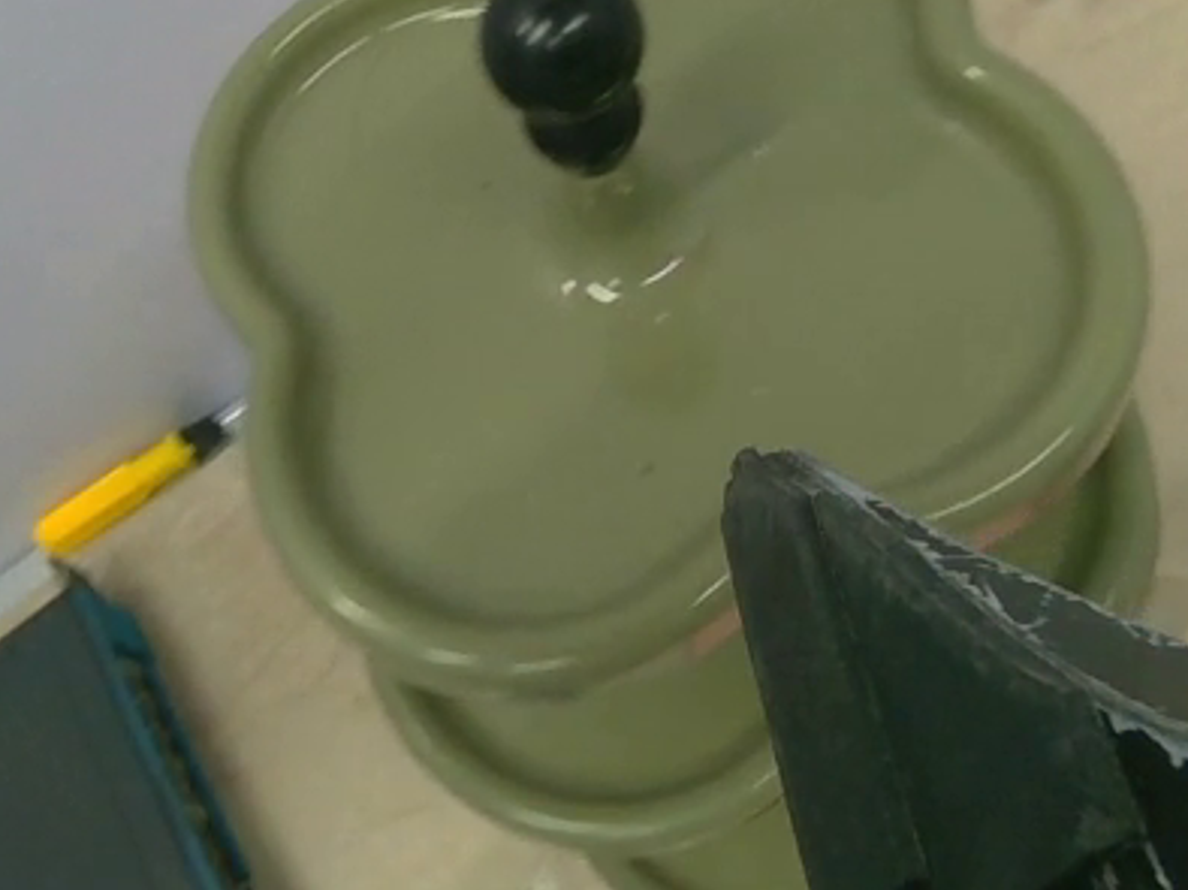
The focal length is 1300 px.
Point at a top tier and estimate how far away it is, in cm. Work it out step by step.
Position in the image: (818, 279)
Opposite edges: (250, 405), (1053, 97)
Apparent size = sqrt((1053 - 250)^2 + (405 - 97)^2) = 860 px
Actual size: about 17.3 cm
Distance from the camera = focal length * actual size / apparent size = 1300 * 17.3 / 860 = 26.2 cm
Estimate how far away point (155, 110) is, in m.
0.48
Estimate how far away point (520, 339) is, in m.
0.27
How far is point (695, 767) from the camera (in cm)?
32.1
